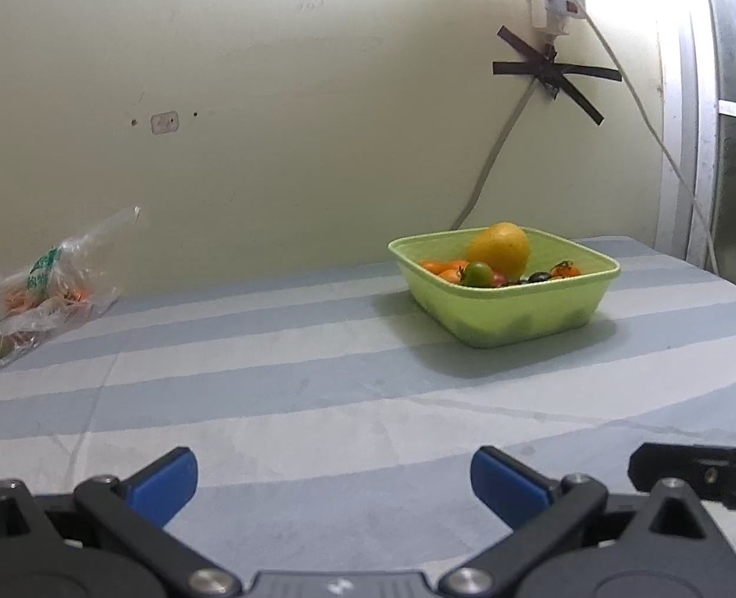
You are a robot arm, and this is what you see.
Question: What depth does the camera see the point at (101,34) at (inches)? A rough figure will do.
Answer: Estimated at 15 inches.

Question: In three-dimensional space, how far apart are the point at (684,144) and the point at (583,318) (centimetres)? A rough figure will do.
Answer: Best guess: 48 centimetres.

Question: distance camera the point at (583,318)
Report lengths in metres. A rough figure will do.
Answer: 0.34 metres from the camera.

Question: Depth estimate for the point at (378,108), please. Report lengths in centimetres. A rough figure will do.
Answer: Around 50 centimetres.

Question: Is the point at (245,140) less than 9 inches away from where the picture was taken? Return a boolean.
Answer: false

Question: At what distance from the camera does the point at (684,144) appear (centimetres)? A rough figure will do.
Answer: The depth is 54 centimetres.

